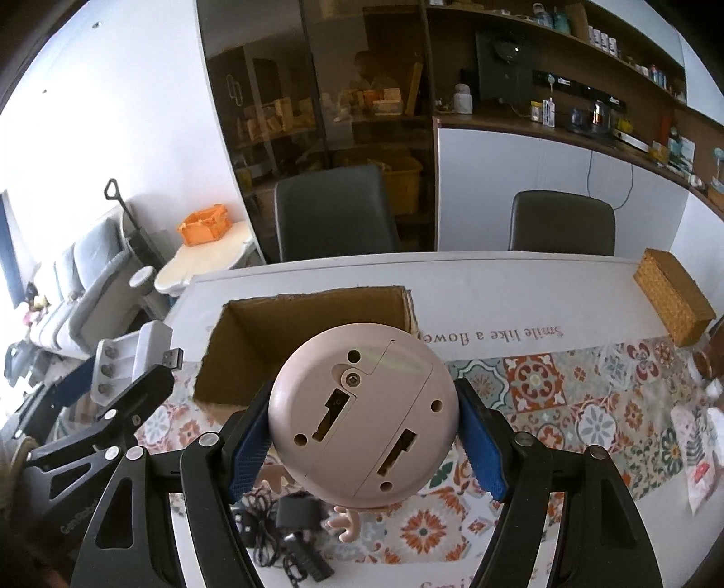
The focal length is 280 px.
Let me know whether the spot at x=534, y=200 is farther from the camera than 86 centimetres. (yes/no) no
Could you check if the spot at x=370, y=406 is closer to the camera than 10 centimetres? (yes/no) yes
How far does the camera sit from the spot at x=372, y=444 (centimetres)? The spot at x=372, y=444 sits about 7.9 centimetres away.
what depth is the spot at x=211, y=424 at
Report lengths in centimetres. Its depth is about 37.3 centimetres.
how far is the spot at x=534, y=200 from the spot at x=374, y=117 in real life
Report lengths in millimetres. The distance is about 707 millimetres.
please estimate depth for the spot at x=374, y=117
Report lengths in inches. Roughly 35.5 inches from the viewpoint.
